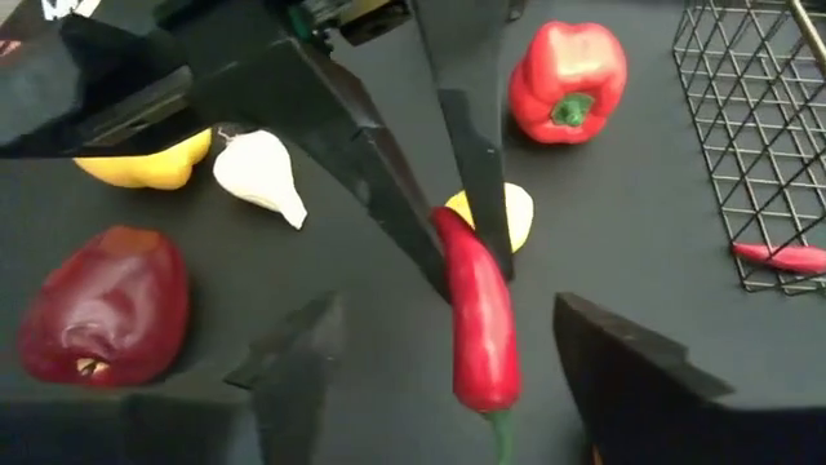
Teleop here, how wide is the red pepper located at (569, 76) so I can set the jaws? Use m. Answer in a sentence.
The red pepper located at (569, 76) is approximately 0.07 metres in width.
